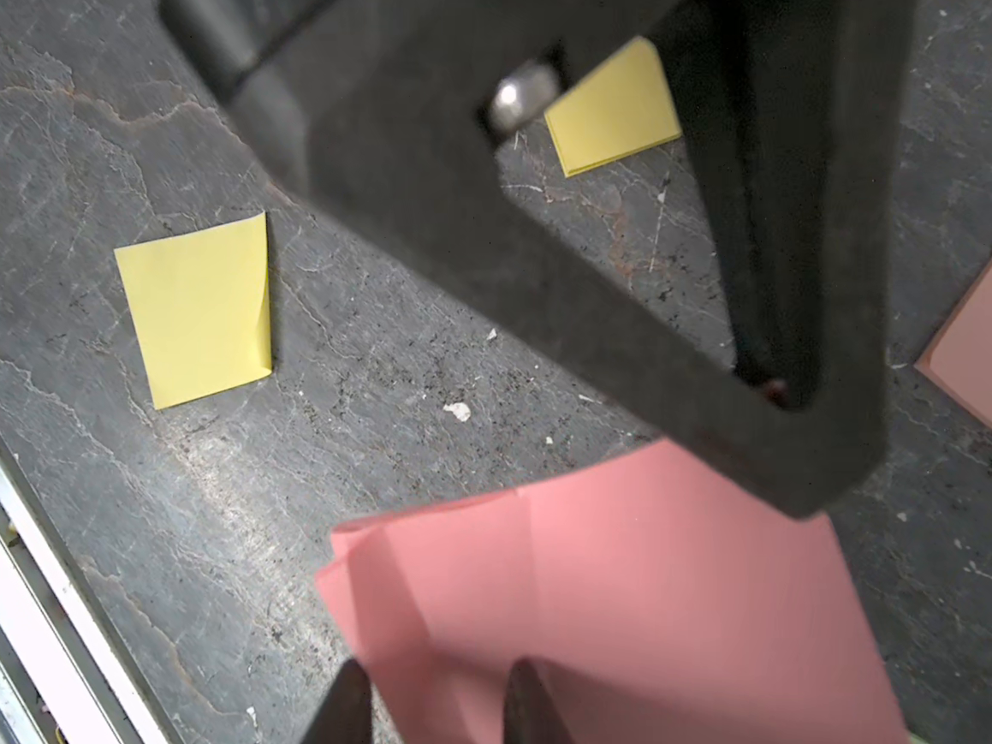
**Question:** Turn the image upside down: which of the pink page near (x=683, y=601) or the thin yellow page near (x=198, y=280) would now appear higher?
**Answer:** The pink page

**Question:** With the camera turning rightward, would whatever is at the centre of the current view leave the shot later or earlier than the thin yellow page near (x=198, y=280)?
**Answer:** Later

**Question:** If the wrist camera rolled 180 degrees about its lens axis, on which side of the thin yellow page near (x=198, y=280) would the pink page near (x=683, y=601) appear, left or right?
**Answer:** Left

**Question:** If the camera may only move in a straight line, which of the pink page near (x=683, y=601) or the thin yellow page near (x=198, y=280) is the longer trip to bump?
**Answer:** The thin yellow page

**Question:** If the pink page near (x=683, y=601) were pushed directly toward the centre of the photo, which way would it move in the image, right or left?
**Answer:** Left

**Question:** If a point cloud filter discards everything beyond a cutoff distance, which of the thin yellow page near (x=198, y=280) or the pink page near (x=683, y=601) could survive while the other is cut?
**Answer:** The pink page

